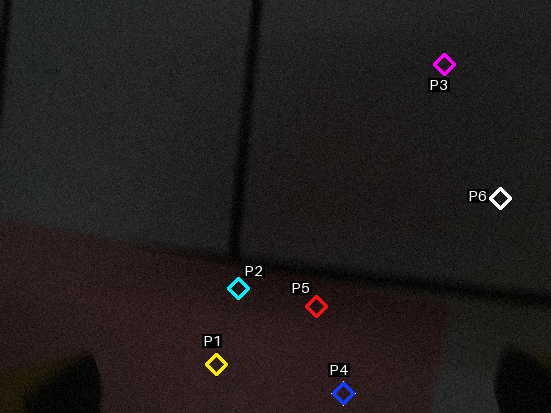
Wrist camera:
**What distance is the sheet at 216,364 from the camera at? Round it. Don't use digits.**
Five inches.

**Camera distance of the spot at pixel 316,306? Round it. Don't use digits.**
Five inches.

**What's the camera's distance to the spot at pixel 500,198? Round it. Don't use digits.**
Five inches.

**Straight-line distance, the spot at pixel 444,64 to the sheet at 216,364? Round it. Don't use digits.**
Five inches.

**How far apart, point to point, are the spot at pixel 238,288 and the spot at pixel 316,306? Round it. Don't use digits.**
One inch.

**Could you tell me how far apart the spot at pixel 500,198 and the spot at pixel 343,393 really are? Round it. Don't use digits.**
Three inches.

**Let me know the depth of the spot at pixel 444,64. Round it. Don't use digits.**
Five inches.

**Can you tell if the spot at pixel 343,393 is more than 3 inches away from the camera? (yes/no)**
Yes.

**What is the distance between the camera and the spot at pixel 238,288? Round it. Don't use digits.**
Five inches.

